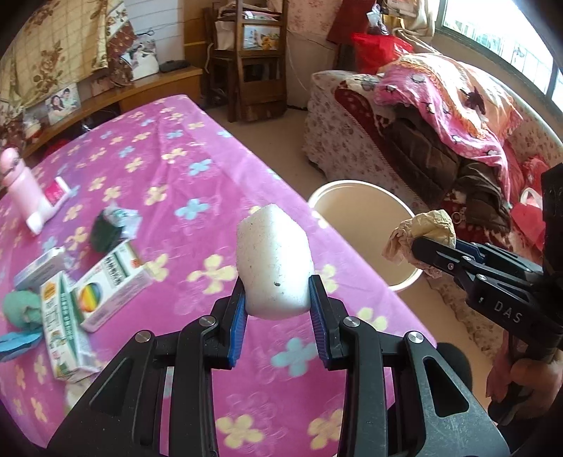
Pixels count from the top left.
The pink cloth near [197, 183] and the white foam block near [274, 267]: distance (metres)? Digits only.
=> 0.24
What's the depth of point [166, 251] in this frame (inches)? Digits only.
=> 9
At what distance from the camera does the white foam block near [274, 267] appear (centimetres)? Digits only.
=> 10
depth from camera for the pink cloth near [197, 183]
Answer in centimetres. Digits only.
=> 30
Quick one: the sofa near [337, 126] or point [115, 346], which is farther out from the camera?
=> sofa near [337, 126]
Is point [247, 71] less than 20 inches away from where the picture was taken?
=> No
